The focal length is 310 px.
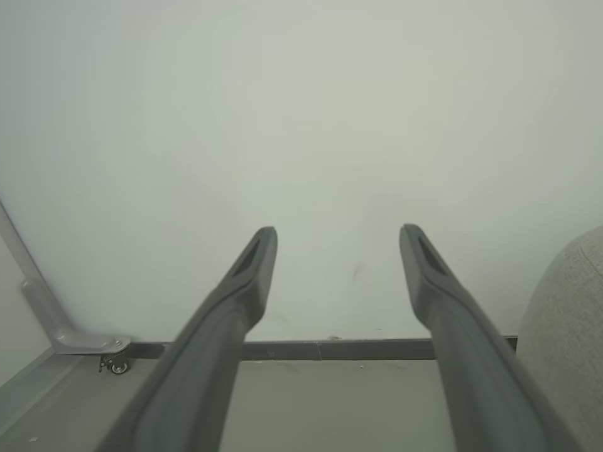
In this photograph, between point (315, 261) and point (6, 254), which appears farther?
point (6, 254)

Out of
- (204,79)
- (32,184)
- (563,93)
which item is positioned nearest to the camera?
(563,93)

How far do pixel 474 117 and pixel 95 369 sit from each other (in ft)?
3.16

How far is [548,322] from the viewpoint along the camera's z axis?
24.0 cm

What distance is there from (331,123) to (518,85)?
0.24 m

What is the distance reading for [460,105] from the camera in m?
0.40

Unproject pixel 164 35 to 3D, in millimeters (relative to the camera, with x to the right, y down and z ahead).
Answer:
(-193, -271, 476)

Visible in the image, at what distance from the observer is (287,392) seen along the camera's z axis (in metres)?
0.58

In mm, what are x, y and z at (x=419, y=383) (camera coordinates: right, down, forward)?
(215, 286, 532)

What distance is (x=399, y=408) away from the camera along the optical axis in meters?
0.50

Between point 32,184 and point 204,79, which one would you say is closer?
point 204,79

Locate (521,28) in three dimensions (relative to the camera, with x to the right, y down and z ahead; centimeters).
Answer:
(25.5, -23.0, 35.5)

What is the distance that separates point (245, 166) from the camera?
521 mm

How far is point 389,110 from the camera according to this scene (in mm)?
431

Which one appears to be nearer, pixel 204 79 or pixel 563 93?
pixel 563 93

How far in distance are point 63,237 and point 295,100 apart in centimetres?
58.7

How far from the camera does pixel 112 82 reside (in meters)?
0.53

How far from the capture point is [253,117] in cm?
48.7

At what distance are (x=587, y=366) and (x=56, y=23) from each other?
770 millimetres

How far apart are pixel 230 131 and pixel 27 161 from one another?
0.44m

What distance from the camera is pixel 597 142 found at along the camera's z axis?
1.225ft

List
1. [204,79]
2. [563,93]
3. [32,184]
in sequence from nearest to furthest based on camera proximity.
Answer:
[563,93] → [204,79] → [32,184]

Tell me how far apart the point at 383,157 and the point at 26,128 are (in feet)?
2.13
